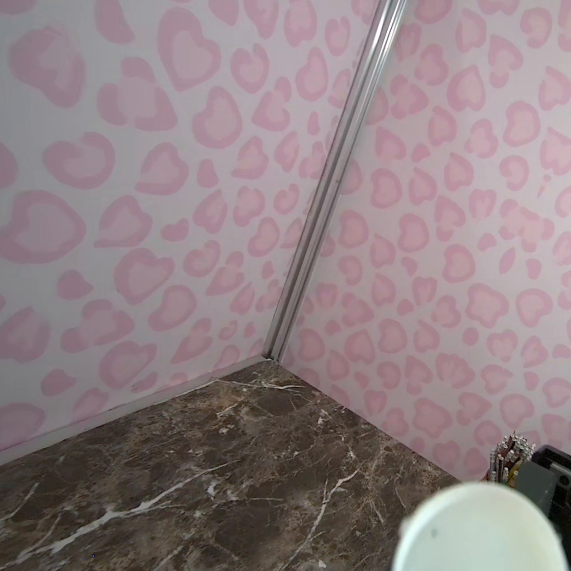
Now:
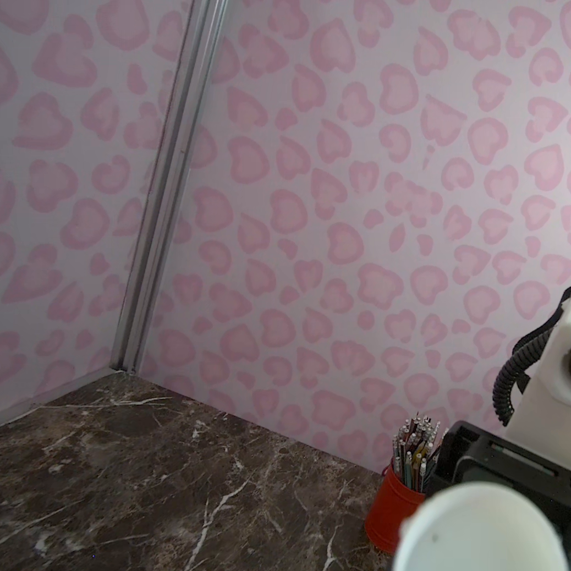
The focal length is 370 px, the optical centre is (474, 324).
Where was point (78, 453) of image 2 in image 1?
[238, 421]
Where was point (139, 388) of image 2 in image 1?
[282, 375]
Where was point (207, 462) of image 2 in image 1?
[328, 447]
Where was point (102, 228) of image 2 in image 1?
[274, 240]
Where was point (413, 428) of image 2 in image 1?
[511, 445]
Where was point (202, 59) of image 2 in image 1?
[361, 105]
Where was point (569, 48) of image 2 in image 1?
out of view
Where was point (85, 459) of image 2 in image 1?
[243, 427]
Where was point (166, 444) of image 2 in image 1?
[299, 426]
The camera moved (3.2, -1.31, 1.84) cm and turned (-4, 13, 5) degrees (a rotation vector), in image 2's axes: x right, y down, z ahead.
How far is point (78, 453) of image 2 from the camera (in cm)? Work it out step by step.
In image 1: (238, 421)
Lens distortion: small, but non-square pixels can throw off triangulation
Depth ≈ 49.4 cm
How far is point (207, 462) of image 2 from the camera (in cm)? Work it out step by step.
In image 1: (328, 447)
Lens distortion: small, but non-square pixels can throw off triangulation
Depth ≈ 57.2 cm
